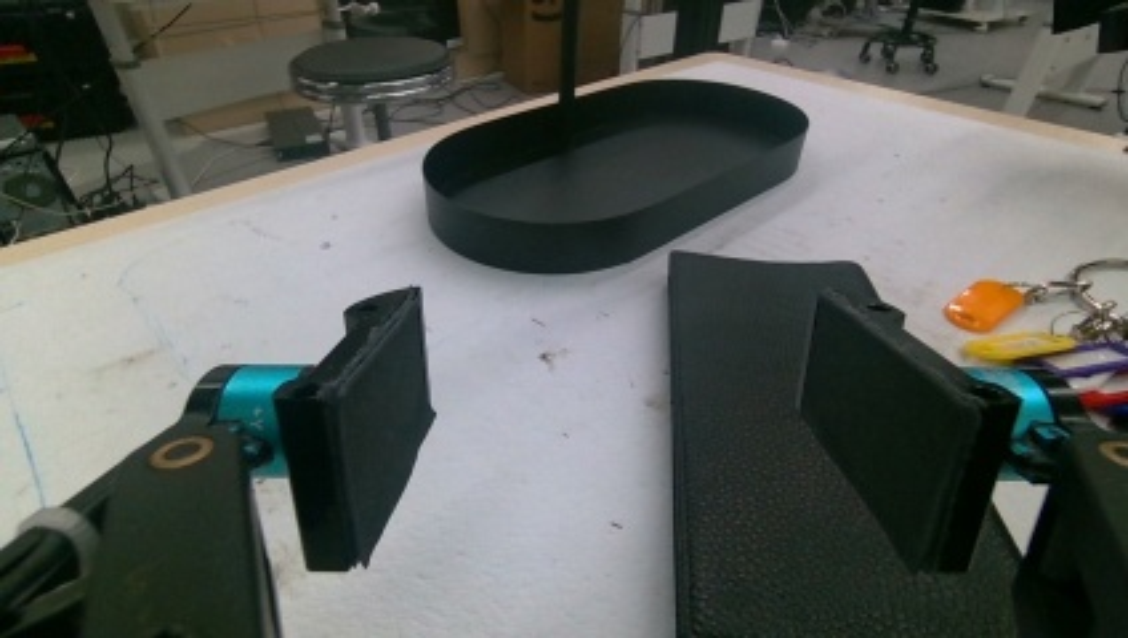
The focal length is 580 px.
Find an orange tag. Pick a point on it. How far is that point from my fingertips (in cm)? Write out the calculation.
Where the fingertips would meet: pixel (613, 356), depth ≈ 11.4 cm
Orange tag: pixel (985, 304), depth ≈ 27.6 cm
Ahead = object depth - fingertip depth = 27.6 - 11.4 = 16.2 cm
Right of the fingertips ≈ 19.4 cm
Down from the fingertips ≈ -1.4 cm
Total distance = √(ahead² + right² + down²) = √(16.2² + 19.4² + (-1.4)²) = 25.3 cm
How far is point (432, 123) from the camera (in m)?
2.221
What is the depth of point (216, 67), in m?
1.538
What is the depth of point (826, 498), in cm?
17.8
